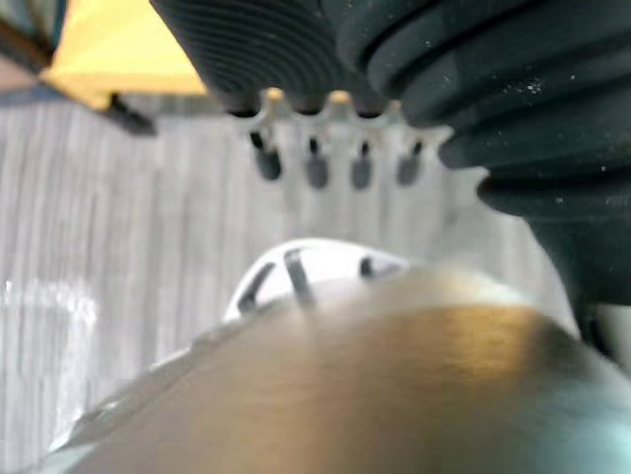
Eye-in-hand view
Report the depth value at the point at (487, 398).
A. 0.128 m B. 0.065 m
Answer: B
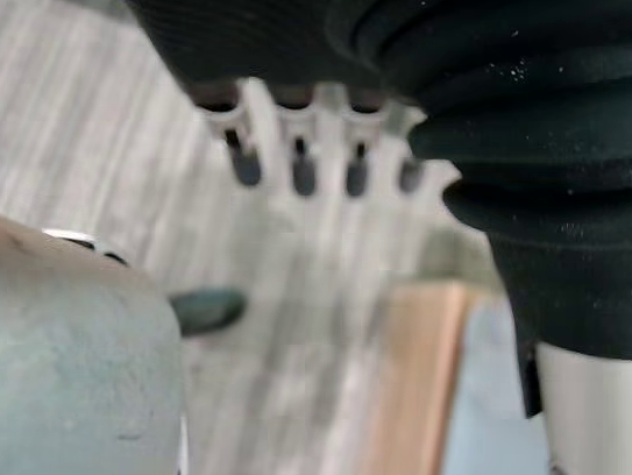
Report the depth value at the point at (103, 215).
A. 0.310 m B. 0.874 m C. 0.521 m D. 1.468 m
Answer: C
